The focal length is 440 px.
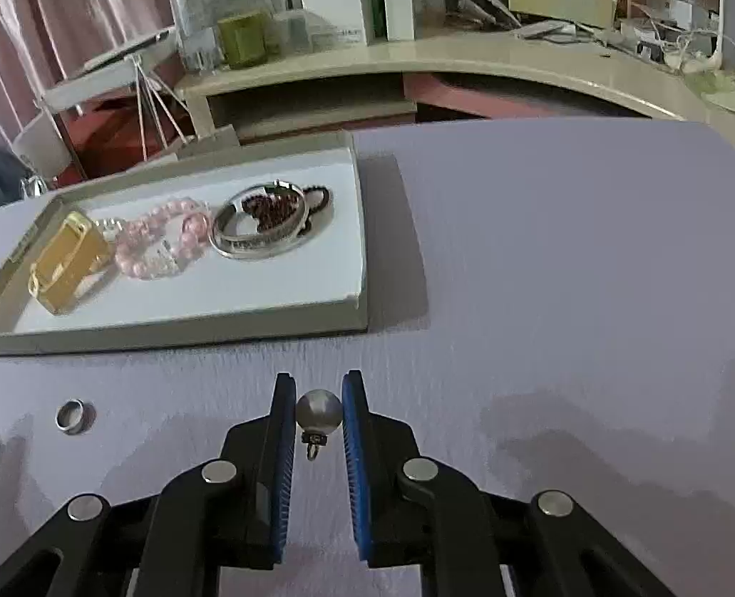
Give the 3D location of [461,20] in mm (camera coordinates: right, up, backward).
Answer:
(204, 551, -743)

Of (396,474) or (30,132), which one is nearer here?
(396,474)

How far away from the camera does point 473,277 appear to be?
0.825 ft

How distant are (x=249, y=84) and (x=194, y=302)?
0.51 metres

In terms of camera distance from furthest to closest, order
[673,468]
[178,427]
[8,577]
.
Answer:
[178,427] > [673,468] > [8,577]

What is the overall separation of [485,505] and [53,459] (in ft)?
0.75

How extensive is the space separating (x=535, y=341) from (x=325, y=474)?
0.12 meters

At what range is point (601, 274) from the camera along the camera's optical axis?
0.24m

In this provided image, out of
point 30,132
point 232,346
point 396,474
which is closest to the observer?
point 396,474

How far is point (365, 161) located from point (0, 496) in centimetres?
36.6

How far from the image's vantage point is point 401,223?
29.3cm

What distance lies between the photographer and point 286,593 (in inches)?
5.59

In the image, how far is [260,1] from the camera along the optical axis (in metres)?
0.62

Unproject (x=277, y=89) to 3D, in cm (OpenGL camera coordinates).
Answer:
(-16.2, 39.2, -74.6)

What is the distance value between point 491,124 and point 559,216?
152mm

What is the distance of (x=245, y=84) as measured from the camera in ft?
2.05

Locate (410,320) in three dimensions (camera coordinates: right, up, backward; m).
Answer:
(0.023, -0.012, -0.235)

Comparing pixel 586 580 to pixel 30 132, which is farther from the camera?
pixel 30 132

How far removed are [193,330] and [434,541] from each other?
0.19m

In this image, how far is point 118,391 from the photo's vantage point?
0.708 ft

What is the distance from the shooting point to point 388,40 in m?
0.70

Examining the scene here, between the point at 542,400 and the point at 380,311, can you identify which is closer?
the point at 542,400

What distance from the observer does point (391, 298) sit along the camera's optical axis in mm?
246
